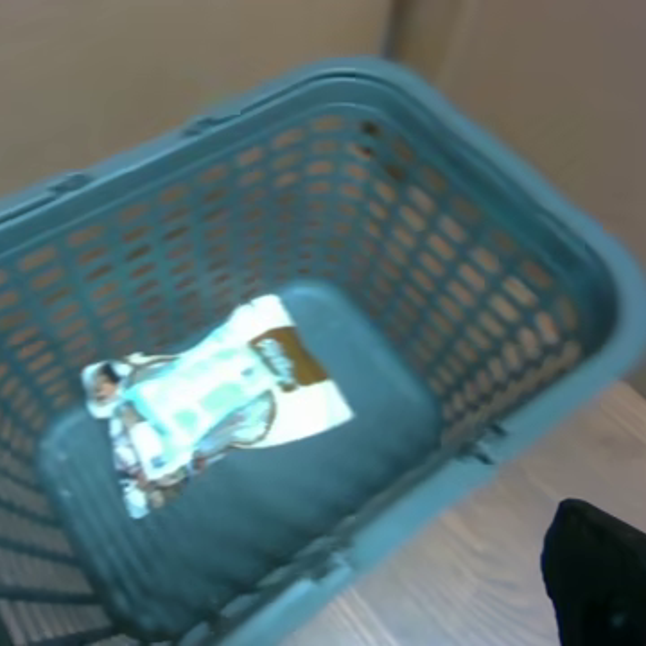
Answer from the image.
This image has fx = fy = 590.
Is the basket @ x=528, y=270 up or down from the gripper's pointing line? Down
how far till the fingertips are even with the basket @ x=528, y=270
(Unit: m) ~0.316 meters
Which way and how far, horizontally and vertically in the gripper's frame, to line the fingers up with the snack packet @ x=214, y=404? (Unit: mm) Left 24 millimeters; down 217 millimeters
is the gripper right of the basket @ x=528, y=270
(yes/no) No
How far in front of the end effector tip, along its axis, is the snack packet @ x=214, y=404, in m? ~0.360 meters
